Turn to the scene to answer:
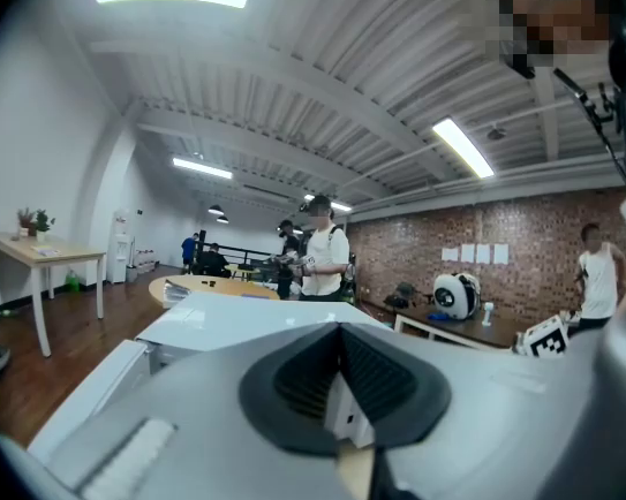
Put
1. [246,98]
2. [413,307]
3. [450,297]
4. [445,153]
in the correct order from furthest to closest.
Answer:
[413,307] → [445,153] → [246,98] → [450,297]

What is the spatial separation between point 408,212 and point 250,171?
12.560ft

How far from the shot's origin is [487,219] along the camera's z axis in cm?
189.9

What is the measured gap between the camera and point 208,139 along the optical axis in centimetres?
223.6

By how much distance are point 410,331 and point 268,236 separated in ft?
13.492

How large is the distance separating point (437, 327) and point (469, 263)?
6.553 feet

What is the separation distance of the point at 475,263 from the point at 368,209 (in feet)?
9.830

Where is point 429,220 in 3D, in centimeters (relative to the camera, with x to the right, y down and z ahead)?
(223.5, -55.2, 289.4)

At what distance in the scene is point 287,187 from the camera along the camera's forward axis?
4445 mm

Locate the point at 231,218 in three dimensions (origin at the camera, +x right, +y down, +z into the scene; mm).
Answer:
(-2249, -843, 4570)

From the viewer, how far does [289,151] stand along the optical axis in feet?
8.812

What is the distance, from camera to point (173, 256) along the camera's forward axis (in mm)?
4310

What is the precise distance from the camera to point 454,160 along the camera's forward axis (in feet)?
6.675

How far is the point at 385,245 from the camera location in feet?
12.715

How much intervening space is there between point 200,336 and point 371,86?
2247mm

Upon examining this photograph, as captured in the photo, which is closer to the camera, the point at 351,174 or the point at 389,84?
the point at 389,84

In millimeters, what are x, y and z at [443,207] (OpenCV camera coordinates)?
(2385, -759, 2636)

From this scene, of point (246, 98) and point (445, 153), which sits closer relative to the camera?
point (246, 98)

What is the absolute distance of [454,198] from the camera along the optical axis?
2.420 metres

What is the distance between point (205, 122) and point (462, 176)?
4466 mm

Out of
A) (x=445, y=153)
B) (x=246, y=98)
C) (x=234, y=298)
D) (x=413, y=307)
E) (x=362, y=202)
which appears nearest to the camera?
(x=234, y=298)

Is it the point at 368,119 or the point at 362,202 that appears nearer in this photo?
the point at 368,119

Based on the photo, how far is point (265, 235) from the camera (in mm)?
4861
